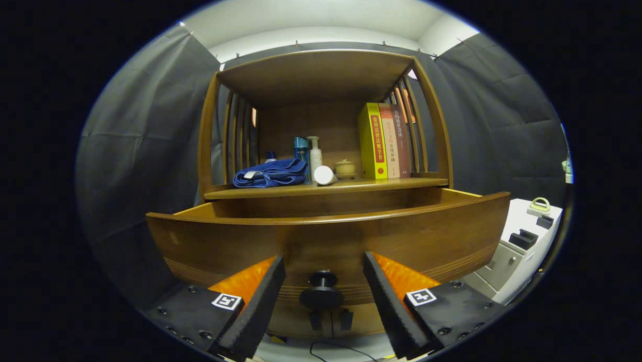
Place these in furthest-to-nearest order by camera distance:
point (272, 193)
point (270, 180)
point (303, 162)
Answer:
point (303, 162) → point (270, 180) → point (272, 193)

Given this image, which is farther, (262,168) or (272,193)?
(262,168)

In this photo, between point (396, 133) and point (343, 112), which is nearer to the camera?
point (396, 133)

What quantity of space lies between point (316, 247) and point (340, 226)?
0.032 meters

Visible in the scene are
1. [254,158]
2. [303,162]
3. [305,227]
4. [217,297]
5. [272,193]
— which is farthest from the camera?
[254,158]

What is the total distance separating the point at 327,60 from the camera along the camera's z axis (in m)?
0.371

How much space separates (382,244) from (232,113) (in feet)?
2.017

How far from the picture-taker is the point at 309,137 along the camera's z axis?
0.623 m

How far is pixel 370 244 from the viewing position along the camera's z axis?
0.476 ft

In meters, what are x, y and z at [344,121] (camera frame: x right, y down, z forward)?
(0.095, -0.280, 0.664)

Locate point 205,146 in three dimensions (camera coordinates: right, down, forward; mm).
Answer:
(-281, -101, 344)

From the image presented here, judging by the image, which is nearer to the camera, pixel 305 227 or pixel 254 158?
pixel 305 227

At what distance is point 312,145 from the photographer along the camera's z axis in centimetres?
62.8

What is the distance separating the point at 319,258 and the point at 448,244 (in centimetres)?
14.8

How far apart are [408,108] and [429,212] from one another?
18.55 inches

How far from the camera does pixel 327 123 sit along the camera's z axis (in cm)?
66.8

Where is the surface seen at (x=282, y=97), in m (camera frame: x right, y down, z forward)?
(-0.150, -0.378, 0.596)

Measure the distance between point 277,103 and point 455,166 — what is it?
1.231 m

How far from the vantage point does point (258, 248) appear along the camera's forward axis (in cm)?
14.8

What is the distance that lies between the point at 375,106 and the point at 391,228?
49.1 centimetres

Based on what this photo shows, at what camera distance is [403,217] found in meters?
0.143

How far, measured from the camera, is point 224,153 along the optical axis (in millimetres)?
433

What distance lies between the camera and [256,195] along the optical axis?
0.317 metres
